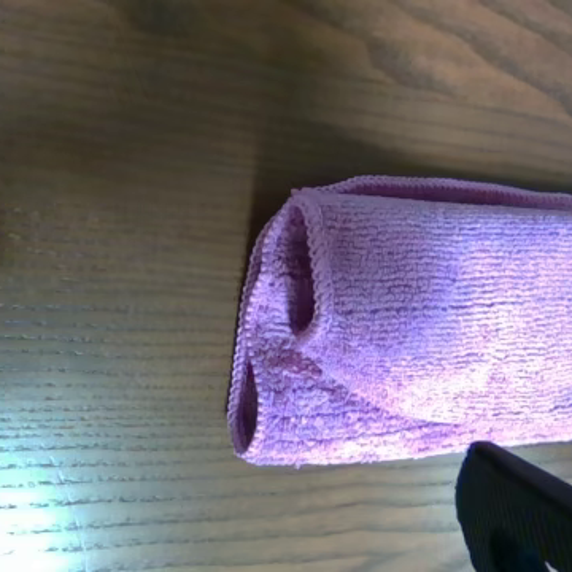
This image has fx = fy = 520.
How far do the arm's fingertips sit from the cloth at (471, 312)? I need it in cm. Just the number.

9.5

